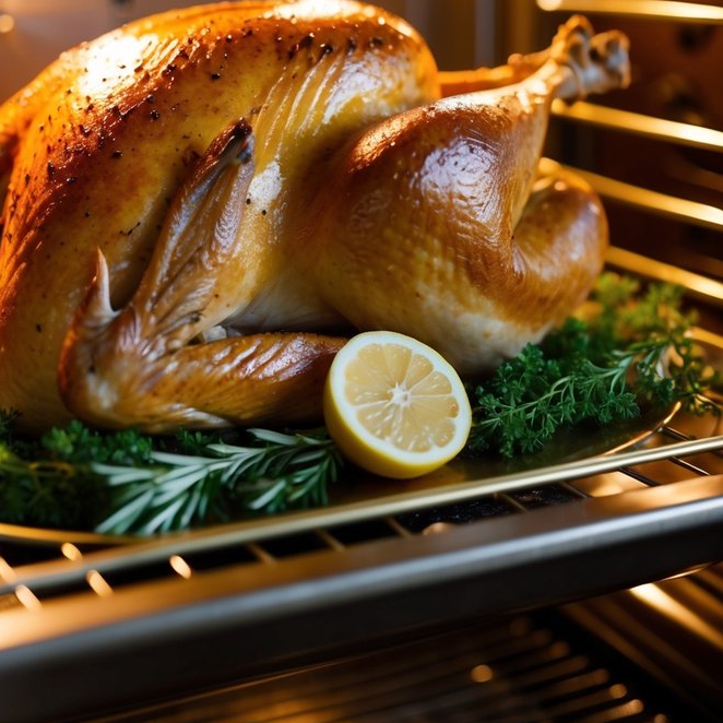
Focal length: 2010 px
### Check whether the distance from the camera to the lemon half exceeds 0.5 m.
yes

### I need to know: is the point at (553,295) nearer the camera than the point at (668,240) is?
yes

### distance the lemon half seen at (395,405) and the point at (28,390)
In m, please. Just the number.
0.166

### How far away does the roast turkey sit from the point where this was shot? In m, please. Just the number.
0.944

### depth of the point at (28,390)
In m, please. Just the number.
0.907

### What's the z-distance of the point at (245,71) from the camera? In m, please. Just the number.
0.961

